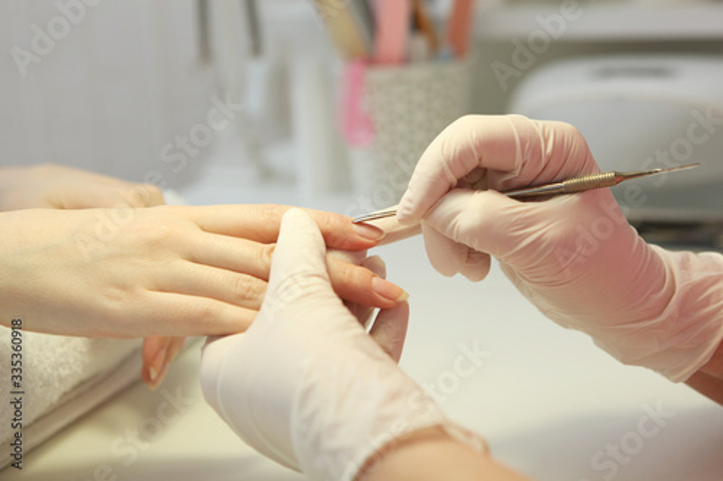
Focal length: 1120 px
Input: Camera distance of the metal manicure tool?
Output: Around 424 mm
